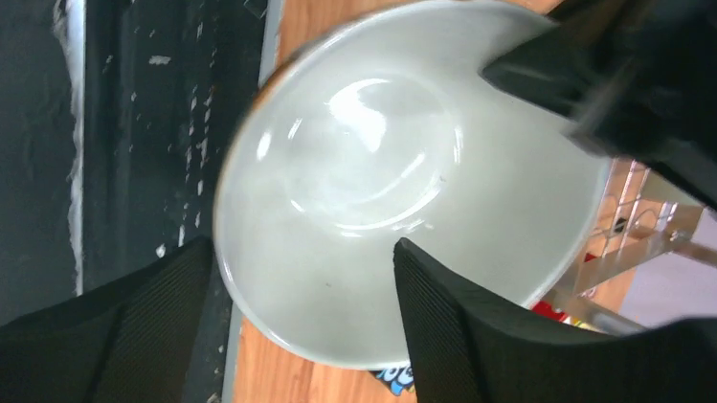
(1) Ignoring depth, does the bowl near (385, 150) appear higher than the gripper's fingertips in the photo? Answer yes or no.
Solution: yes
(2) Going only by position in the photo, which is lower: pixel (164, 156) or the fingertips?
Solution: the fingertips
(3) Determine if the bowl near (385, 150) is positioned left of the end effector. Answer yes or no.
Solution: no
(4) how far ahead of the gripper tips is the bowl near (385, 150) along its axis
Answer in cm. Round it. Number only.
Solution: 7
